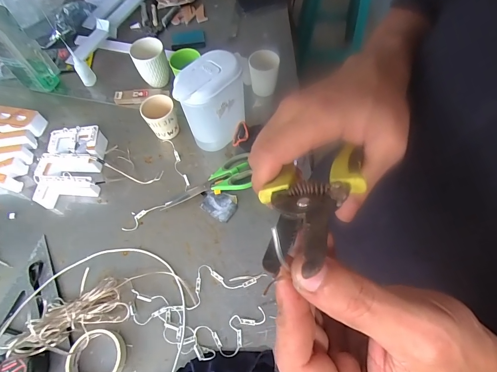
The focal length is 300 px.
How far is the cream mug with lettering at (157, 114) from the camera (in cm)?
70.1
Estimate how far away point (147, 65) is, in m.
0.736
